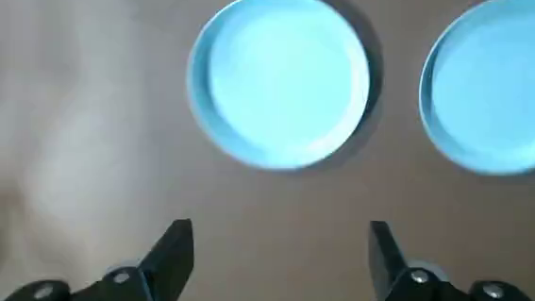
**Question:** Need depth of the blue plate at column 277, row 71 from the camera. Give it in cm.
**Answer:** 39.0 cm.

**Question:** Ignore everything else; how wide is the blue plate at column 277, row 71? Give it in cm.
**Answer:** 18.9 cm.

